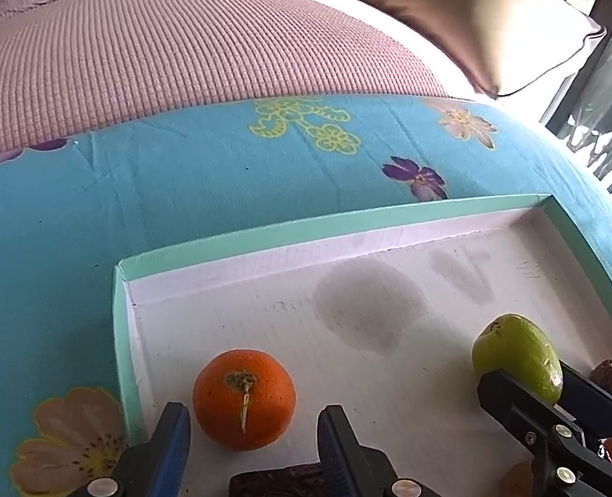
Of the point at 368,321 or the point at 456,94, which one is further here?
the point at 456,94

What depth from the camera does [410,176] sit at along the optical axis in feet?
0.88

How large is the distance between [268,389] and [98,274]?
0.10 meters

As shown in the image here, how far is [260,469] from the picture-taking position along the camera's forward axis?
13.1 centimetres

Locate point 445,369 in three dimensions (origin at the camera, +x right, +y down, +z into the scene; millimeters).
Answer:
(69, 56, 177)

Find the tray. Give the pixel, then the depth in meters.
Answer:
(327,240), 0.189 meters

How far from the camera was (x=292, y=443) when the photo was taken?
140 millimetres

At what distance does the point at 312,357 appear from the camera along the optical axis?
0.543 ft

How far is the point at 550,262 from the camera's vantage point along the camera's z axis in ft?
0.83

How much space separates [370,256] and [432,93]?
313mm

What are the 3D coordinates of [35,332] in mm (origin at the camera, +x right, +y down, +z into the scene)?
(-122, 34, 144)

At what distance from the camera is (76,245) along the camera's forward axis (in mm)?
176

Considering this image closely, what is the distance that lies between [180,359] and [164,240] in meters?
0.07

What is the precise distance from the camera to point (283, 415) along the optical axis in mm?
125

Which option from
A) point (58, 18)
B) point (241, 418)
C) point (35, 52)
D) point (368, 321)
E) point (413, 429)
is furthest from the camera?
point (58, 18)

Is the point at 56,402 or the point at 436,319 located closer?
the point at 56,402

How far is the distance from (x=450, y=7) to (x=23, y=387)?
2.127 ft

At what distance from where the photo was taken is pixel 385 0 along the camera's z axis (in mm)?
565
